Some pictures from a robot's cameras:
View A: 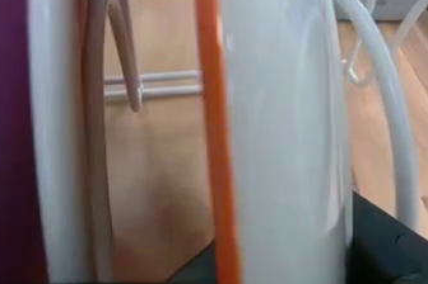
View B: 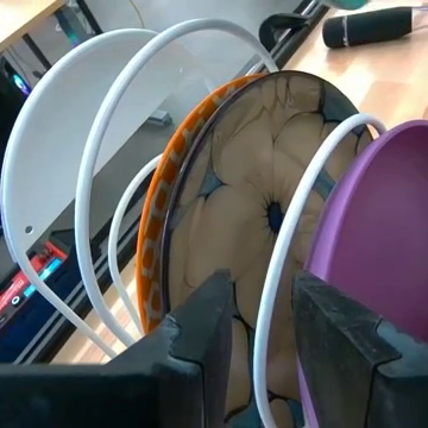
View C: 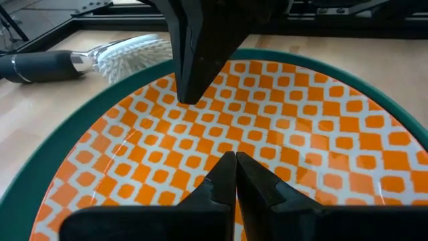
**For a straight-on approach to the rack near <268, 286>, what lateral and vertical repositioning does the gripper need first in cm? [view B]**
0.6 cm to the right and 2.1 cm down to line up with the rack near <268, 286>.

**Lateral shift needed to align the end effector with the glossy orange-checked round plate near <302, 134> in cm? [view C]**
That's 5.4 cm to the right.

